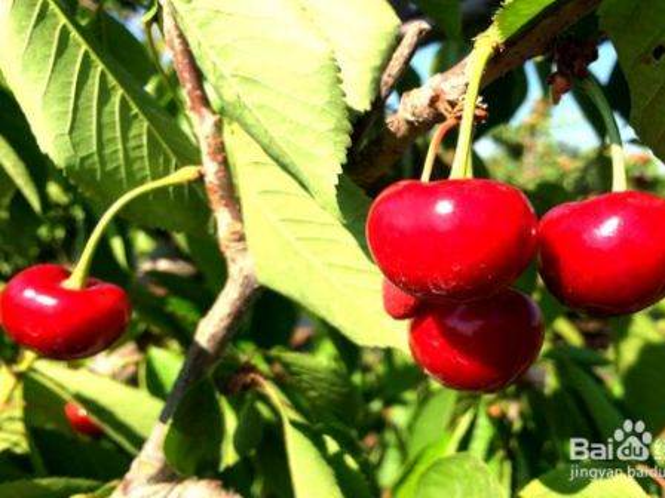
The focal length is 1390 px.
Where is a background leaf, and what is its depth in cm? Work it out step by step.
Pixel: (310, 248)
Endpoints: (227, 132), (403, 349)
Size in pixels = √((403 − 227)² + (349 − 132)²) = 279 px
Physical size ≈ 4.8 cm
Distance = focal length × physical size / size in pixels = 1390 × 4.8 / 279 = 23.9 cm
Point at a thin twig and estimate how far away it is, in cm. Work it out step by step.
Pixel: (392, 73)
Endpoints: (356, 141), (420, 21)
Size in pixels = √((420 − 356)² + (141 − 21)²) = 136 px
Physical size ≈ 2.3 cm
Distance = focal length × physical size / size in pixels = 1390 × 2.3 / 136 = 23.5 cm
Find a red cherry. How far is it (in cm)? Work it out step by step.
Pixel: (451, 236)
Endpoints: (367, 236), (535, 237)
Size in pixels = √((535 − 367)² + (237 − 236)²) = 168 px
Physical size ≈ 2.4 cm
Distance = focal length × physical size / size in pixels = 1390 × 2.4 / 168 = 19.9 cm
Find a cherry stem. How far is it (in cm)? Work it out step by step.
Pixel: (113, 211)
Endpoints: (63, 283), (199, 166)
Size in pixels = √((199 − 63)² + (283 − 166)²) = 179 px
Physical size ≈ 3.4 cm
Distance = focal length × physical size / size in pixels = 1390 × 3.4 / 179 = 26.4 cm
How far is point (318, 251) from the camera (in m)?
0.242
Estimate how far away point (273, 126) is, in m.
0.188
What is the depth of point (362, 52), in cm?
19.9
